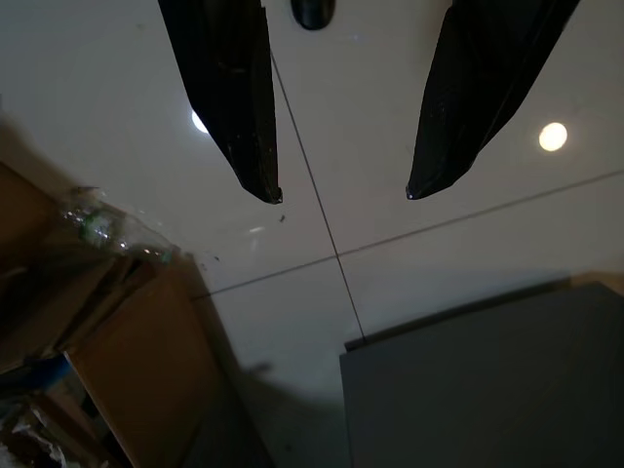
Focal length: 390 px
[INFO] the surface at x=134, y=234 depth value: 24.4 inches
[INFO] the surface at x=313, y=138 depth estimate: 22.0 inches
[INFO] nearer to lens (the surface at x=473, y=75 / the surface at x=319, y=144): The surface at x=473, y=75
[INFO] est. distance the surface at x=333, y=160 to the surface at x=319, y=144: 1.3 inches
